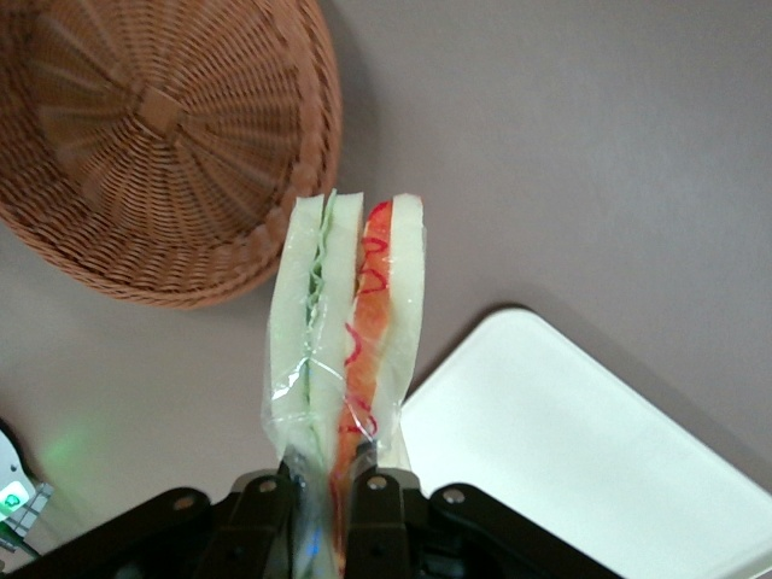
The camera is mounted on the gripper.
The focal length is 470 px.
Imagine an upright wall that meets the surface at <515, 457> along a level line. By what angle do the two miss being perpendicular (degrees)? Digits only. 1
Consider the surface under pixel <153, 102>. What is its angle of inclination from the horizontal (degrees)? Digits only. 1
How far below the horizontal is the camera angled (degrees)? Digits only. 67
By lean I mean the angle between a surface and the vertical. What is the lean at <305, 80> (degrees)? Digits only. 32
